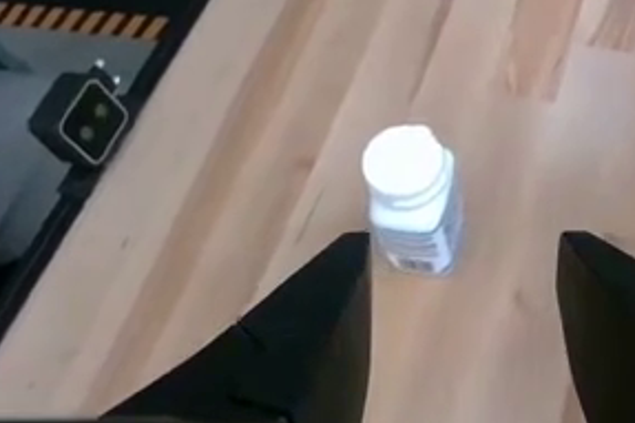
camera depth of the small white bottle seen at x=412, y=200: 337 millimeters
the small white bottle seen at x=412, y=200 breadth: 44 millimeters
